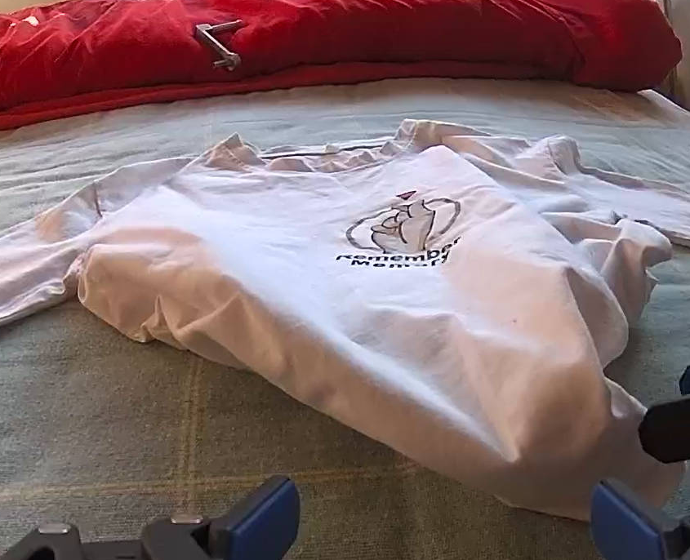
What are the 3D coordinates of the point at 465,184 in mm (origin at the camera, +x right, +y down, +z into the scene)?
(85, -70, 433)

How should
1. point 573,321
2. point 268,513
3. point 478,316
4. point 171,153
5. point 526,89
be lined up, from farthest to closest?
point 526,89, point 171,153, point 478,316, point 573,321, point 268,513

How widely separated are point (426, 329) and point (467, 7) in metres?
0.740

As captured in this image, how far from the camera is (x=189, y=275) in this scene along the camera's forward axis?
26.7 centimetres

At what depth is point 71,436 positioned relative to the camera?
0.256 meters

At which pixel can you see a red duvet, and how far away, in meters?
[287,31], 0.801 meters

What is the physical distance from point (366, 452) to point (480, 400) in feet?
0.224

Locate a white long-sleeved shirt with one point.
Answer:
(369, 300)

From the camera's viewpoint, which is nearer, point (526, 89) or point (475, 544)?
point (475, 544)

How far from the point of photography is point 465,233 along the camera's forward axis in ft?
1.143

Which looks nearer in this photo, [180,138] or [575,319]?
[575,319]

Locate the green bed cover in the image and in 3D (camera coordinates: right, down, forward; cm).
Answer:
[42,431], at (-14.6, 6.7, 25.9)

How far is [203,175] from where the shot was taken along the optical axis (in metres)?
0.523

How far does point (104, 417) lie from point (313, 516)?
11.4 centimetres

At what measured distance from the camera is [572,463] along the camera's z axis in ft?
0.598

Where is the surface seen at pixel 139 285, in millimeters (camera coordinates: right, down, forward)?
(-108, 1, 306)

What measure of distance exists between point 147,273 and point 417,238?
166mm

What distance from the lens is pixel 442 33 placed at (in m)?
0.841

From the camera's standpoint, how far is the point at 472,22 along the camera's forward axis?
33.01 inches

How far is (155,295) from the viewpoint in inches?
11.70
